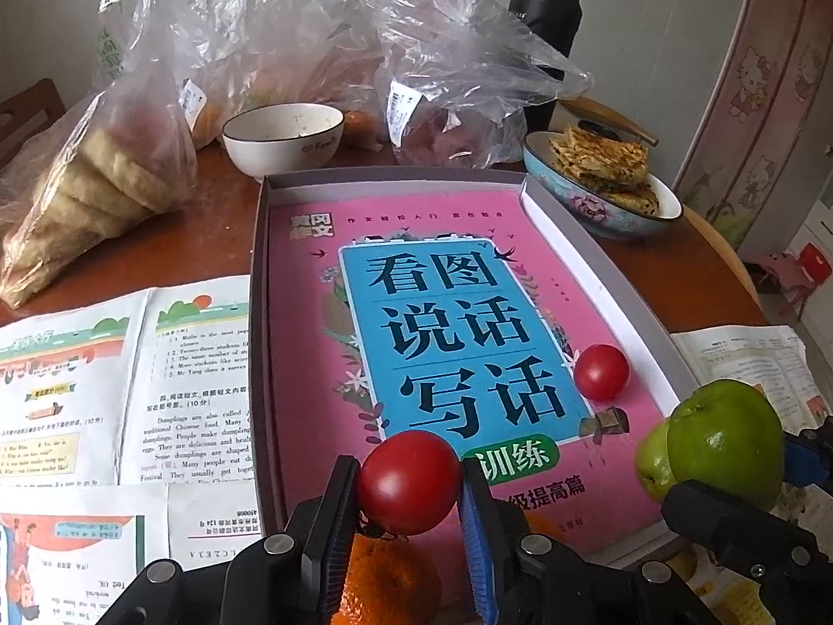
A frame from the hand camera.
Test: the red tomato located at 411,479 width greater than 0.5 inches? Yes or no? yes
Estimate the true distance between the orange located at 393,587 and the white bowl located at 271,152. 12.4 inches
